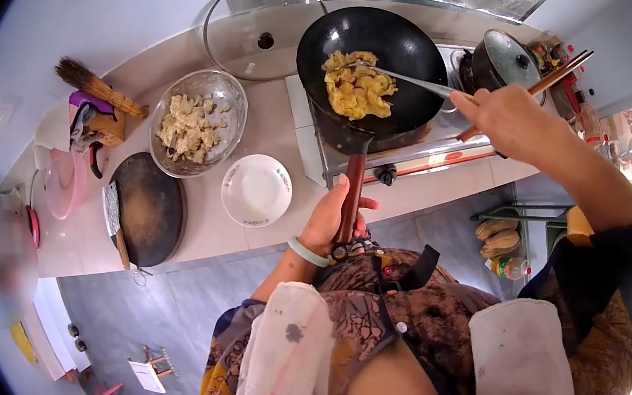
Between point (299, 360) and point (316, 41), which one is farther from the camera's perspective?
point (316, 41)

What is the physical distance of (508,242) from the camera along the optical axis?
1099mm

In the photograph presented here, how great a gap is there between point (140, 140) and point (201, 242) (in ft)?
1.283

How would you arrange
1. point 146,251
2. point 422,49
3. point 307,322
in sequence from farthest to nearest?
point 146,251 > point 422,49 > point 307,322

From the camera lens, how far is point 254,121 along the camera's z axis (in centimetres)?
71.6

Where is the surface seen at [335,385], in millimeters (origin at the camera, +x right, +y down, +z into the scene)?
(14, 156, 159)

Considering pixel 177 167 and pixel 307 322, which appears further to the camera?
pixel 177 167

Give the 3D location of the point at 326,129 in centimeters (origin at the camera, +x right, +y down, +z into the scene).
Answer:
(2.4, -15.2, 53.8)

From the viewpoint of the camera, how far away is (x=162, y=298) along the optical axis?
3.901ft

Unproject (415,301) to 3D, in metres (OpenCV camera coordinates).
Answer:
(0.100, 0.108, 0.220)

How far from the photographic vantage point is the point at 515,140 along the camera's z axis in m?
0.194

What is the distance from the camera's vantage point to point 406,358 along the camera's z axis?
175 millimetres

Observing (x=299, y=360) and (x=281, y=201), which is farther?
(x=281, y=201)

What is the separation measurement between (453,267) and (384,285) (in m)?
1.238

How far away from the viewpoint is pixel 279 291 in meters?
0.231

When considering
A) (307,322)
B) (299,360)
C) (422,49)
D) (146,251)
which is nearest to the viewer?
(299,360)

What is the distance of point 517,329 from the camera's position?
4.22 inches

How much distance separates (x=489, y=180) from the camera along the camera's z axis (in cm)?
64.4

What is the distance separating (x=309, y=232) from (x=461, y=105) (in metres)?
0.282

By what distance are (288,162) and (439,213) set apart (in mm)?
1001

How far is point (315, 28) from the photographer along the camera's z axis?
16.48 inches

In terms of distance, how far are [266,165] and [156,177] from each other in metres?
0.323

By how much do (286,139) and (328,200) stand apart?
336 mm
